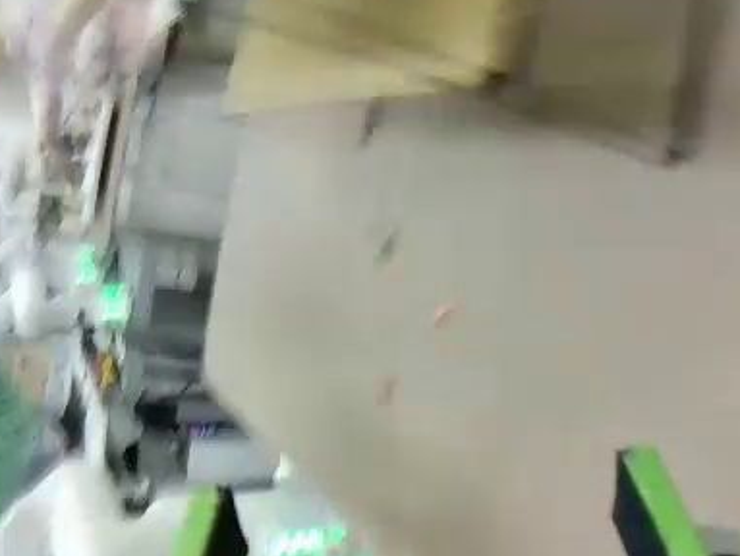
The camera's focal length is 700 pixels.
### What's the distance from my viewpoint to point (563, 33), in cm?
Approximately 49.0 centimeters.

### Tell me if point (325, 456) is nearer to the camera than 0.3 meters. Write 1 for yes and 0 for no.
0

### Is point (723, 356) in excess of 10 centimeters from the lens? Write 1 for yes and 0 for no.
1

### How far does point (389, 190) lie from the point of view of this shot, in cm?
Approximately 67.7 centimeters.

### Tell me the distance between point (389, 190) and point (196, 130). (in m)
Approximately 2.287 meters.

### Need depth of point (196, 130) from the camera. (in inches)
Approximately 109.3 inches.

